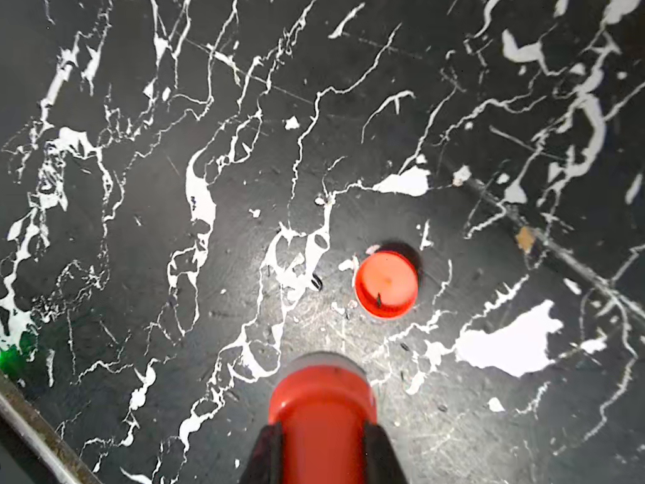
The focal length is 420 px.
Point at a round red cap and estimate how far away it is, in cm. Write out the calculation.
Location: (386, 284)
Edges: (386, 250), (386, 318)
Span in the image = 318 - 250 = 68 px
Real span ≈ 2.7 cm
Depth = focal length × real span / span in the image = 420 × 2.7 / 68 = 16.7 cm
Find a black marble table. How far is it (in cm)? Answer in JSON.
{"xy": [135, 20], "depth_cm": 20.2}
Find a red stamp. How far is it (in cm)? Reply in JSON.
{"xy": [323, 469], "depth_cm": 7.7}
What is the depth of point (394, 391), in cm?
18.7
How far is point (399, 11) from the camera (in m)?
0.167
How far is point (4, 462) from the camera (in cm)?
25.2
